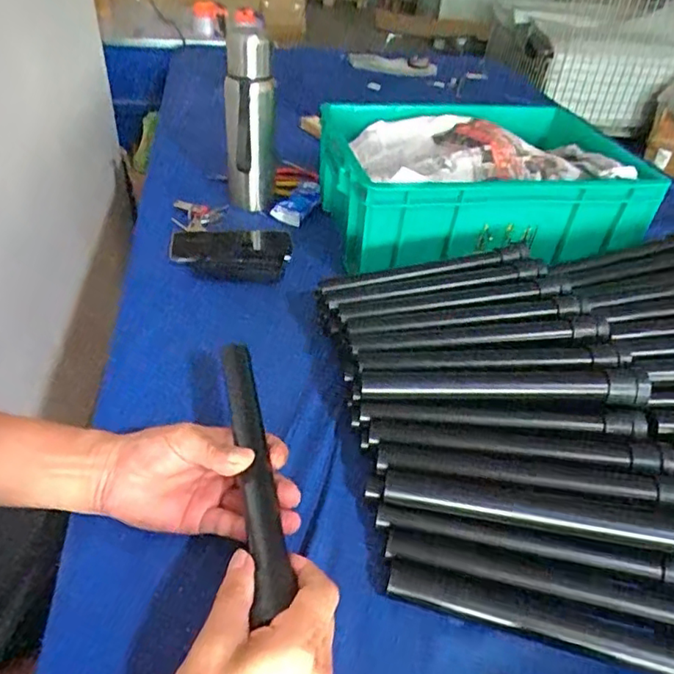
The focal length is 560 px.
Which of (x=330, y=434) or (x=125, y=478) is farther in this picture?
(x=330, y=434)

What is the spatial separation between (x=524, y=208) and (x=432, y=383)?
0.32m

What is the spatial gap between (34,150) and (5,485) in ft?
4.02

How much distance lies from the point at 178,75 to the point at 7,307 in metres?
0.75

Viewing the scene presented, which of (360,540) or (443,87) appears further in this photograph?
(443,87)

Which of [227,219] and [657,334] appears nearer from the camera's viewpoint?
[657,334]

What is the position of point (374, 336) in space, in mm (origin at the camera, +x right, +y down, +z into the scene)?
(36, 0, 548)

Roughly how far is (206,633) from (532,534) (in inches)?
9.64

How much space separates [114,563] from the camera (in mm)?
411

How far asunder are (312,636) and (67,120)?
1.44m

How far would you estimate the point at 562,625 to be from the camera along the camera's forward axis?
14.91 inches

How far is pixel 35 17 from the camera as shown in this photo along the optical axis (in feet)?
4.20

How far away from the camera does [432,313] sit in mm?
561

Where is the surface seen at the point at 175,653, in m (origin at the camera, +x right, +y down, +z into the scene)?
(-0.110, 0.216, 0.381)

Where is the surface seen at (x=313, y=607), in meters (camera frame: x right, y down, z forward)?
(-0.013, 0.149, 0.309)

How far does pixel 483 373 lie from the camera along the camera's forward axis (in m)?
0.50

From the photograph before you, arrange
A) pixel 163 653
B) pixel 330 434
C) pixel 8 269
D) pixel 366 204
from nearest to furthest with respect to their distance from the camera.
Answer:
pixel 163 653 < pixel 330 434 < pixel 366 204 < pixel 8 269

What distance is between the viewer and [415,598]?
390 mm

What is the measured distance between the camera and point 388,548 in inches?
16.37

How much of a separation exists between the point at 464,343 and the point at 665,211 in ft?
1.85

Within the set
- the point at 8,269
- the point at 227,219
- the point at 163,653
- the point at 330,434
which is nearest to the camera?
the point at 163,653

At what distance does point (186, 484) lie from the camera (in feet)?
1.41

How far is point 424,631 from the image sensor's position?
1.252 ft
